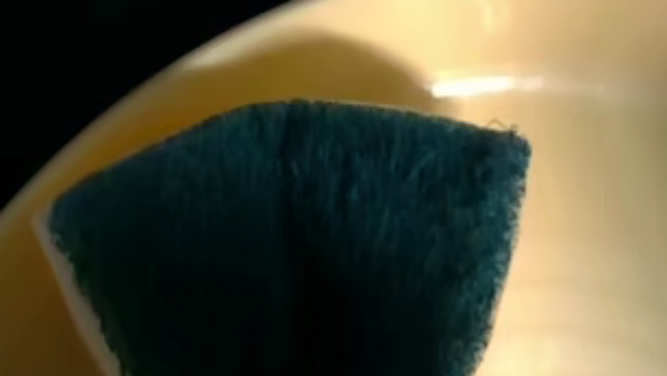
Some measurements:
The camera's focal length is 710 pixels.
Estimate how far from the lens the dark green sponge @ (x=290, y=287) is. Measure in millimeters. The camera is separated from the dark green sponge @ (x=290, y=287) by 76 mm.
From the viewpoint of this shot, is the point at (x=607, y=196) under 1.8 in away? No
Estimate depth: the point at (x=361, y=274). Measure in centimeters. The camera is separated from the point at (x=361, y=274) by 7.7 cm.
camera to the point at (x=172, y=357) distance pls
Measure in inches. The camera sees the point at (x=172, y=357) at a depth of 2.9 in.
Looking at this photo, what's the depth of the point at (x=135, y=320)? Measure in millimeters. Measured from the camera, the point at (x=135, y=320) is 75 mm away.
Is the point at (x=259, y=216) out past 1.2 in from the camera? Yes
